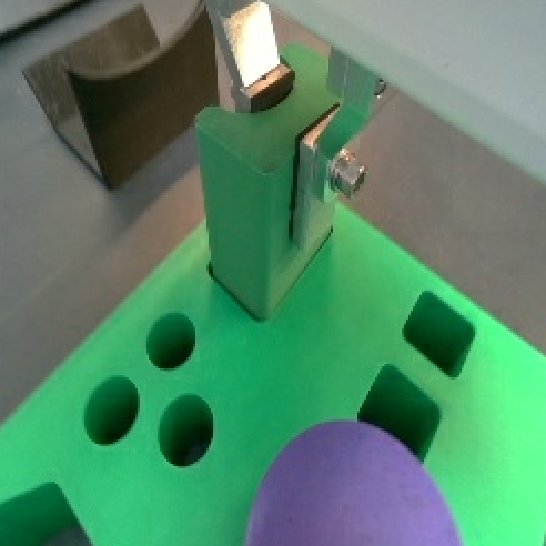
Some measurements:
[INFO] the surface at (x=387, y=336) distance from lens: 16 centimetres
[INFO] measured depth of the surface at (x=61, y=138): 29 centimetres
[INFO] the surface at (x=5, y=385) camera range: 19 centimetres
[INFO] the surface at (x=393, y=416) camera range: 17 centimetres
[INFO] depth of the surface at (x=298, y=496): 8 centimetres
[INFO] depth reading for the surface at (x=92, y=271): 23 centimetres
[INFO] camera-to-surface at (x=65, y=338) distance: 21 centimetres
